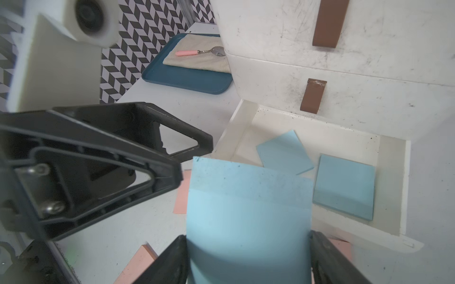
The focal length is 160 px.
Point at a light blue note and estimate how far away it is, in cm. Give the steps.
Location: (248, 212)
Endpoints: (186, 220), (310, 222)
Span in the image = √((310 − 186)² + (222 − 220)²) = 124 px
Actual span ≈ 7.0 cm
Distance = focal length × actual span / span in the image = 160 × 7.0 / 124 = 9.0 cm
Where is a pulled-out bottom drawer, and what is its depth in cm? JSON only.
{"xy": [258, 122], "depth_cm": 33.1}
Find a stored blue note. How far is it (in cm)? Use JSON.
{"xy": [283, 156], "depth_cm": 28.8}
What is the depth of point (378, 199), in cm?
22.2
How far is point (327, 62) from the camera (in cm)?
15.3
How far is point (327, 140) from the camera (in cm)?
28.5
